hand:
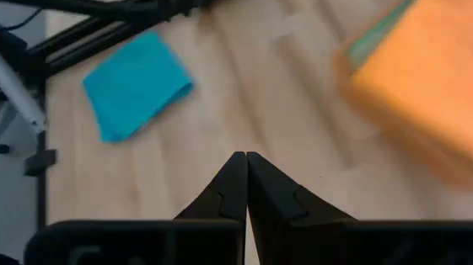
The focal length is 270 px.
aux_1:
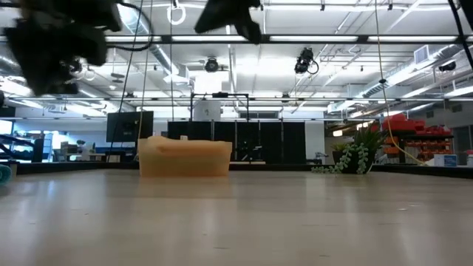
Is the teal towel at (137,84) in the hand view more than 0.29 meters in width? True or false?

False

